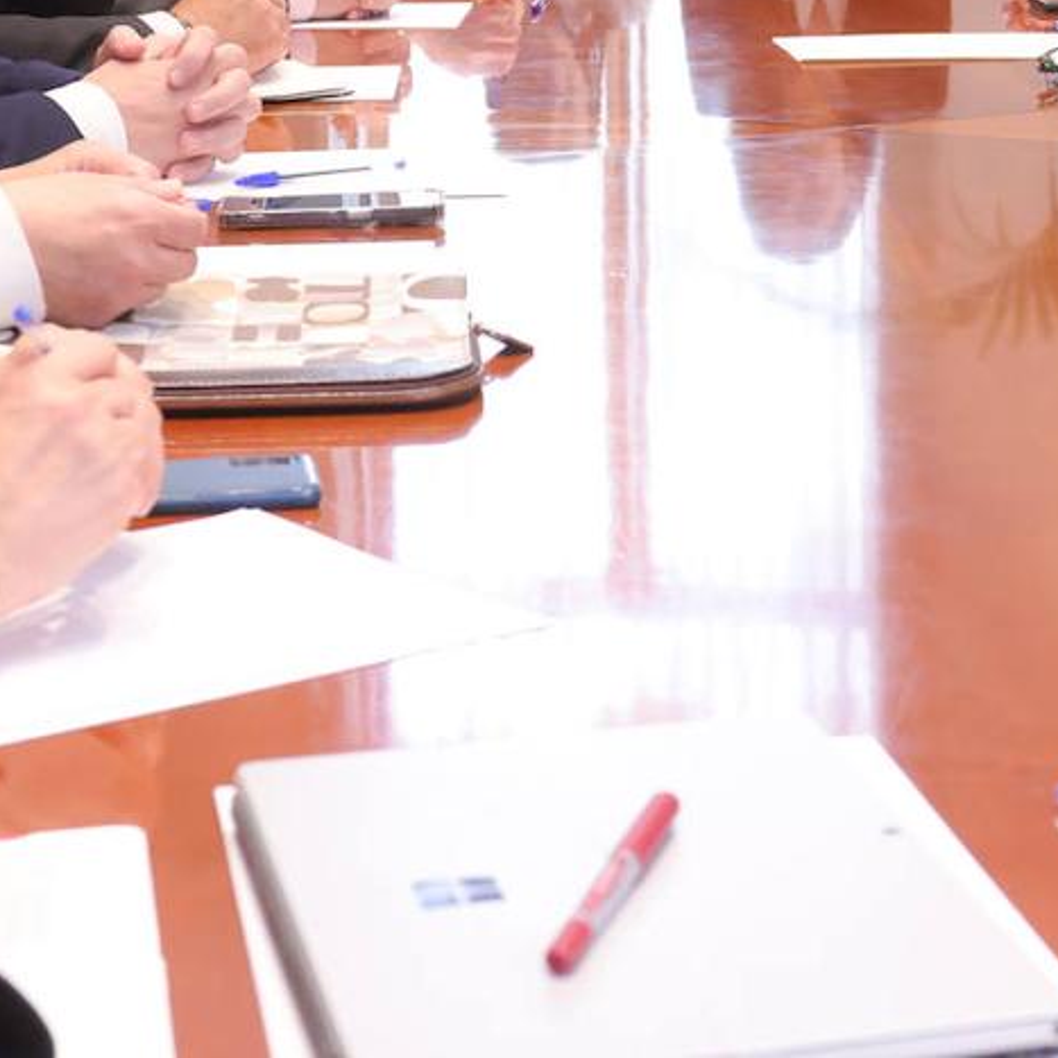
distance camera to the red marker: 1.40 m.
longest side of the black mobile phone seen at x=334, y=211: 0.15 m.
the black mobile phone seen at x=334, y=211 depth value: 2.65 m.
